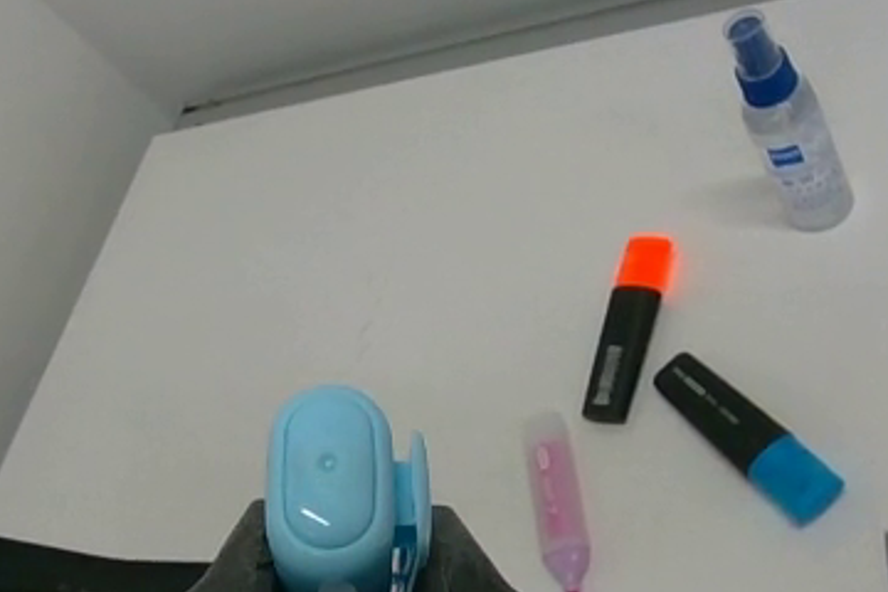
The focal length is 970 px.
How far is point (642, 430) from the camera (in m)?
0.483
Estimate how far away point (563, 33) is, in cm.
69.2
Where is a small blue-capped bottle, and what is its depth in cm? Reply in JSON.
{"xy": [783, 112], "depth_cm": 41.8}
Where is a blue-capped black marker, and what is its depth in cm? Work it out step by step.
Pixel: (765, 455)
Endpoints: (669, 363), (825, 507)
Span in pixels = √((825 − 669)² + (507 − 363)²) = 212 px
Real span ≈ 10.1 cm
Depth = focal length × real span ÷ span in pixels = 970 × 10.1 ÷ 212 = 46.2 cm
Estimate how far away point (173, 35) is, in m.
0.912
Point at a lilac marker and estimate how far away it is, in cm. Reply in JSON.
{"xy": [546, 442], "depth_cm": 50.9}
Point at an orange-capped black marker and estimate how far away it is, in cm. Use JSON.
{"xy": [640, 284], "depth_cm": 50.6}
